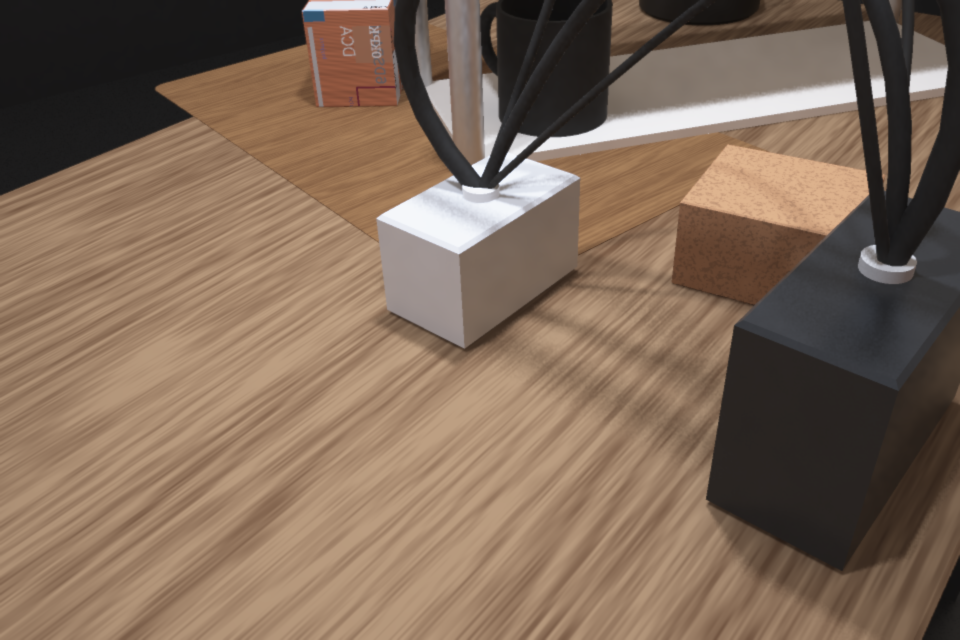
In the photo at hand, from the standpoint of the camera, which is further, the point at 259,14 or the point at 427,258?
the point at 259,14

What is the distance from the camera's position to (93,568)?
34.0cm

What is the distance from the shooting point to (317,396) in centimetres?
41.7

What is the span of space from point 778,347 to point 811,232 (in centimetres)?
15.2

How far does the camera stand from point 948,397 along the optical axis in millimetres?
379

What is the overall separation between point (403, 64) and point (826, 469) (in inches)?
10.44

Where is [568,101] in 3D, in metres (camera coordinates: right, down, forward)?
(0.060, -0.149, 0.607)

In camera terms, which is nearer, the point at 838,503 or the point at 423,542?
the point at 838,503

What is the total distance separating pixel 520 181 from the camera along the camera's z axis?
1.503ft

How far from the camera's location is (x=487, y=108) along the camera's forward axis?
667 mm

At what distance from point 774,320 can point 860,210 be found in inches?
3.57

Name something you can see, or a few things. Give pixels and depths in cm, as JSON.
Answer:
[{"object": "box", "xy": [758, 220], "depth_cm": 43.6}]

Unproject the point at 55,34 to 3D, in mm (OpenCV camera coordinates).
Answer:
(-1362, -916, 2861)

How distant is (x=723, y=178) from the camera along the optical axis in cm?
47.1

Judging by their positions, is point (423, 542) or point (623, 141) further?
point (623, 141)

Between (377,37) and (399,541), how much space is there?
17.21 inches

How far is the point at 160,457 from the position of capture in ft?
1.272

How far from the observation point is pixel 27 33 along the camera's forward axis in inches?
110.73
